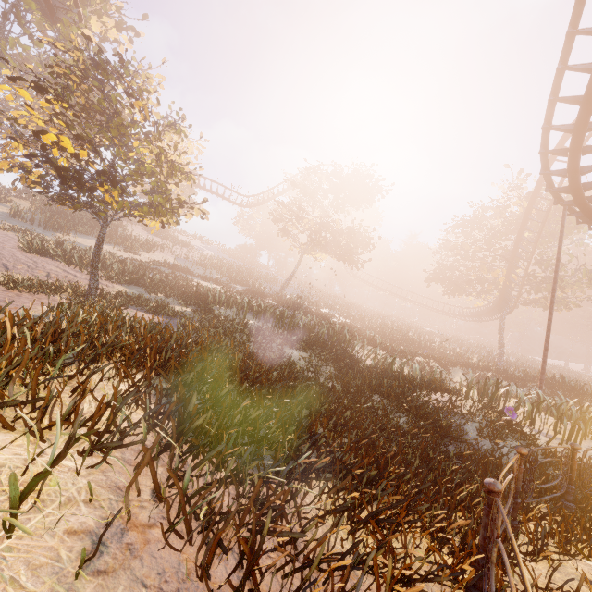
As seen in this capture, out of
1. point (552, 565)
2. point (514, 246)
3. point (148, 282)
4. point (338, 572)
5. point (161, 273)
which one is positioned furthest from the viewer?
point (514, 246)

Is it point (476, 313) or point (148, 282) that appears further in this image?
point (476, 313)

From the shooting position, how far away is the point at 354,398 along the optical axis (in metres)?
7.04

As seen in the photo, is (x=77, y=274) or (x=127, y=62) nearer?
(x=127, y=62)

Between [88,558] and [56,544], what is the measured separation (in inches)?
8.8

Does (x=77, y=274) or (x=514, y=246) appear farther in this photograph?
(x=514, y=246)

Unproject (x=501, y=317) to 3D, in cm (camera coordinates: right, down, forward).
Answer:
(2258, 238, 3247)

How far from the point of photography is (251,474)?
2604 millimetres

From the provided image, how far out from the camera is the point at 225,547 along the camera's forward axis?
164 cm

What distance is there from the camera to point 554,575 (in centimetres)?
383

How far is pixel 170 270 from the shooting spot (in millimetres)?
25828

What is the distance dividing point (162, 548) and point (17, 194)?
4136cm

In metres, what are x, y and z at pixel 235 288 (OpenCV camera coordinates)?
(-5.74, -0.75, 28.06)

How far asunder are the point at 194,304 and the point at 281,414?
1151 centimetres

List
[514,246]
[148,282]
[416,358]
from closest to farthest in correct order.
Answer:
[148,282], [416,358], [514,246]

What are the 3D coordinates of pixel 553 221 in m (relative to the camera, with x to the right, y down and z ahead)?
(26.97, -7.79, 30.98)

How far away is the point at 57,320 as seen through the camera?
11.8ft

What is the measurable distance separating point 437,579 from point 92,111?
14.2 metres

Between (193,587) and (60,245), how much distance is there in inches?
769

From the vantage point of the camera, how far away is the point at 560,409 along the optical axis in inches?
441

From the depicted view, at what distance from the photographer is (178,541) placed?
69.5 inches

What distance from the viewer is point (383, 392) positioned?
789 cm

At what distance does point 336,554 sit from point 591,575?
454 centimetres
